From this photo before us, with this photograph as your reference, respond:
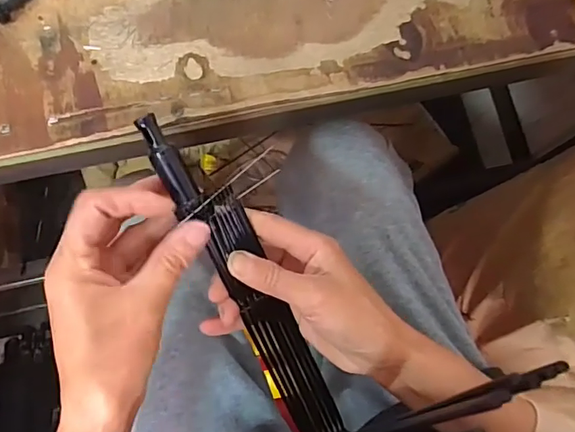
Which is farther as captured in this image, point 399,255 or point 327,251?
point 399,255

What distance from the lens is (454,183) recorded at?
113.6 centimetres

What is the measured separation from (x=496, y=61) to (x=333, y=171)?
0.156 meters

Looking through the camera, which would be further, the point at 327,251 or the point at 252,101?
the point at 252,101

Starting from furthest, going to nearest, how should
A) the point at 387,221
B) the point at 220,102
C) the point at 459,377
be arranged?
the point at 387,221 → the point at 220,102 → the point at 459,377

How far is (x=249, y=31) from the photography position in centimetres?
39.5

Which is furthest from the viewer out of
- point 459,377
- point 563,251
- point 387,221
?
point 563,251

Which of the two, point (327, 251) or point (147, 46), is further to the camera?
point (147, 46)

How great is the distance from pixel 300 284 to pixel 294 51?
0.626 feet

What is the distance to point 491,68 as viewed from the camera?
0.405m

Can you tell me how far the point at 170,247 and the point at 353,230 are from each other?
7.90 inches

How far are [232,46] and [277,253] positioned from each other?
6.71 inches

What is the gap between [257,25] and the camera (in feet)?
1.302

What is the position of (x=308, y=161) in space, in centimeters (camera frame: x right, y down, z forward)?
(1.9, -5.1, 46.2)

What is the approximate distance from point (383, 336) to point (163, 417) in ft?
0.693

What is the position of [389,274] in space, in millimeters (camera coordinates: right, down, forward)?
(89, 52, 434)

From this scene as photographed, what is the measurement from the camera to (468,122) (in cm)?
116.4

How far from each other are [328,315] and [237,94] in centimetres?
18.2

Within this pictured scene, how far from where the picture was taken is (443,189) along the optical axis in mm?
1129

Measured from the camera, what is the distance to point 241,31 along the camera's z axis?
39.4cm

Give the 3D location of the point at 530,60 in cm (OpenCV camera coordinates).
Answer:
(19.6, -12.5, 40.6)

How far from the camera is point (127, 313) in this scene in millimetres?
260

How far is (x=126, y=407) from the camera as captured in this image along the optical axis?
25.6 cm
